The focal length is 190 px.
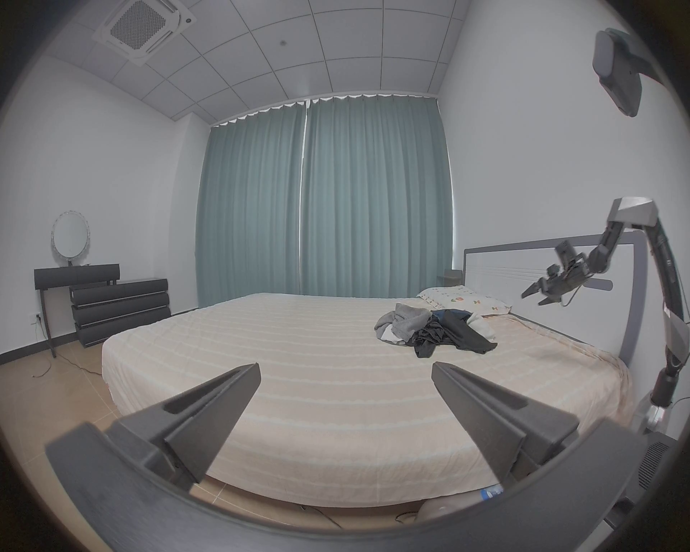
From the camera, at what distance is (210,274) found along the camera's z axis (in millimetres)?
2191

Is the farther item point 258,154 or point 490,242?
point 258,154

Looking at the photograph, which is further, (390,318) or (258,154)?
(258,154)

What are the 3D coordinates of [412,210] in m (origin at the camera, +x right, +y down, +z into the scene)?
(0.729, -0.696, 1.865)

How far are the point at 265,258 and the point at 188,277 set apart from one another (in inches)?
48.54

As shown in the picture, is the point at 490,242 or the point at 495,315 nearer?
the point at 495,315

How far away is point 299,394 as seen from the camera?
1.329 feet

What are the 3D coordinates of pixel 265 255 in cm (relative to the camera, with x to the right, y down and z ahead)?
(-92.2, -24.2, 208.1)

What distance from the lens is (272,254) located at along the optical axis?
2.070m

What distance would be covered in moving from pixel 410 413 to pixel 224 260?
8.273 feet

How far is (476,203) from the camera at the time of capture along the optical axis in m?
1.321

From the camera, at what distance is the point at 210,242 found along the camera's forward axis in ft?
7.084

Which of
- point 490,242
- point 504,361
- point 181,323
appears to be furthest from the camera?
point 490,242

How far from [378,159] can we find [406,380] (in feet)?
6.934

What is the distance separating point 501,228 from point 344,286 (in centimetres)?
152.5

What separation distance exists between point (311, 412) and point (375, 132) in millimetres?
2489

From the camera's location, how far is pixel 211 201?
2120 millimetres

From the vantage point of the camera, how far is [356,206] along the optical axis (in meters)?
1.925

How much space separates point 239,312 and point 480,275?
174.7 cm

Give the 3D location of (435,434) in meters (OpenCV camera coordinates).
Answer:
(0.176, 0.306, 0.270)

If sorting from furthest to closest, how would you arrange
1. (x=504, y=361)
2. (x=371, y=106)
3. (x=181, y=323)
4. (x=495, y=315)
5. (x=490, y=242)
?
(x=371, y=106), (x=490, y=242), (x=495, y=315), (x=181, y=323), (x=504, y=361)

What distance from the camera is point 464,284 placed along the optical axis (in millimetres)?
1524

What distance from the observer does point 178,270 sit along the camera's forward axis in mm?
1944
